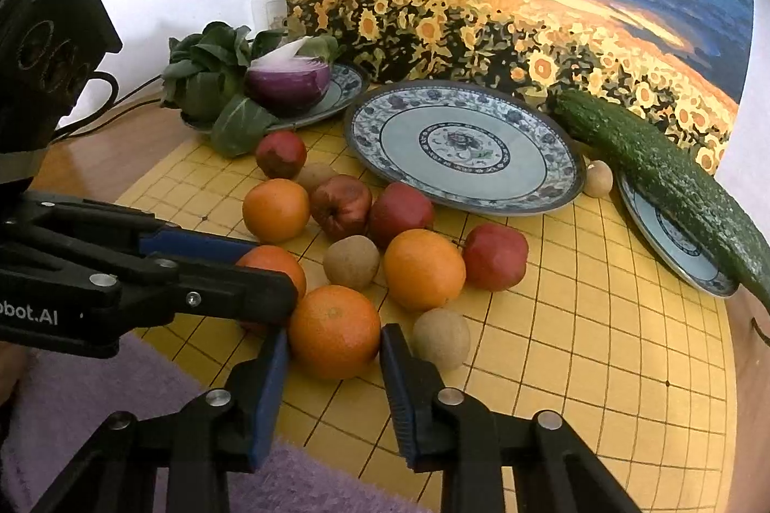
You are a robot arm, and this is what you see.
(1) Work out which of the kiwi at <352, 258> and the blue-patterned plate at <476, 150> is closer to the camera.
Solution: The kiwi
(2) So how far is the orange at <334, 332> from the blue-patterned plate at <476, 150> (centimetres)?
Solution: Approximately 17.7 cm
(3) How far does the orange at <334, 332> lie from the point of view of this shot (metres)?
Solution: Approximately 0.107 m
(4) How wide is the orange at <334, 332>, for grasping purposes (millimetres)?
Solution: Approximately 32 mm
